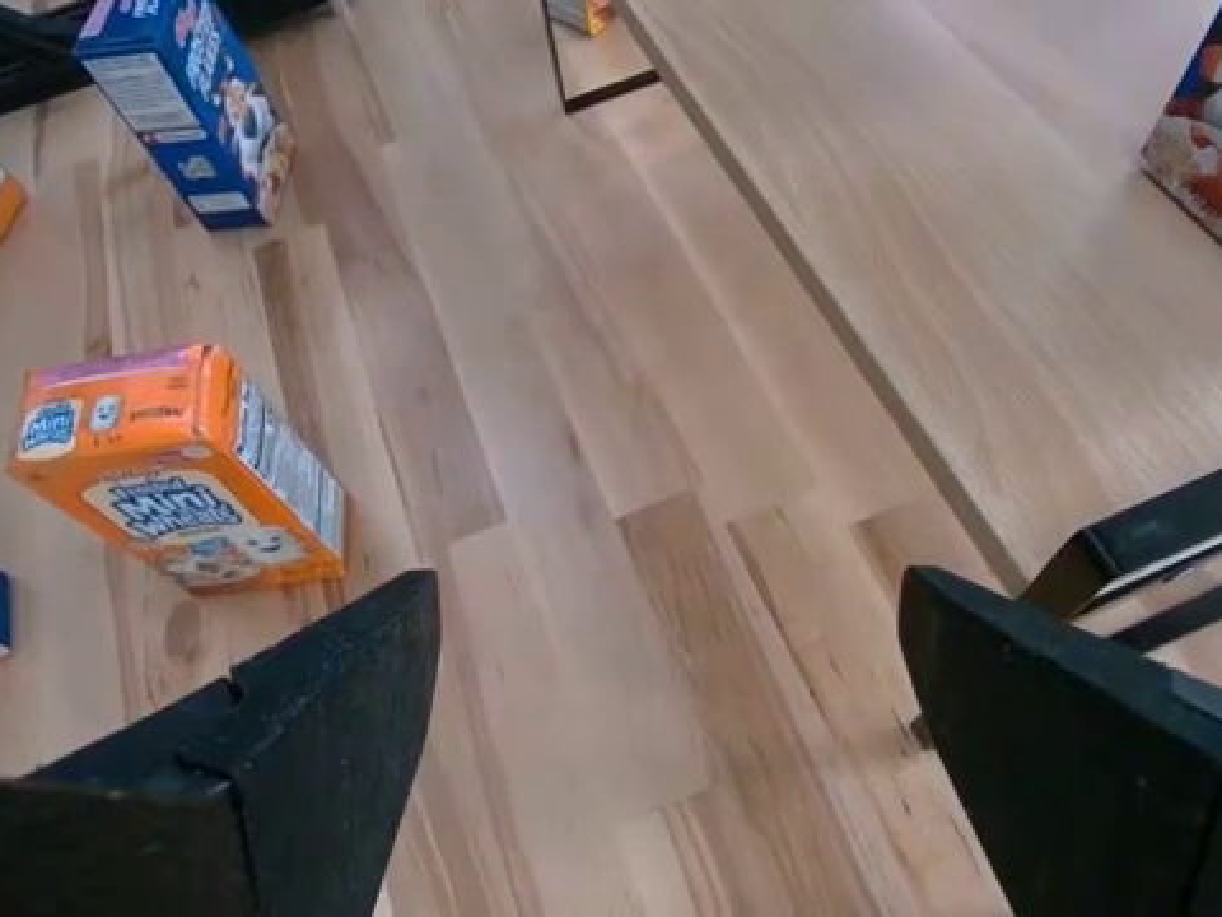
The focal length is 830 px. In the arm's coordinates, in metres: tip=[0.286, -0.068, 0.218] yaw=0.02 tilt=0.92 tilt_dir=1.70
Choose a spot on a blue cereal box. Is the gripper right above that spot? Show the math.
Blue cereal box: at (164, 59)
Where the gripper would land: (719, 833)
Offset right in the image ≈ -0.238 m
Offset up in the image ≈ 0.329 m
Image right, in the arm's axes = (cos(yaw), sin(yaw)) = (cos(0.02), sin(0.02)) = (1.000, 0.020)
Image up, in the arm's axes = (-sin(yaw), cos(yaw)) = (-0.020, 1.000)
Move = offset right × image right + offset up × image up = -0.238 × (1.000, 0.020) + 0.329 × (-0.020, 1.000) = (-0.245, 0.324) m
Target = tip + move = (0.286, -0.068) + (-0.245, 0.324) = (0.041, 0.256) m
Length of the move = √((-0.245)² + 0.324²) = 0.406 m
Lined up (within 0.02 m)? 0.406 ≥ 0.02, so no
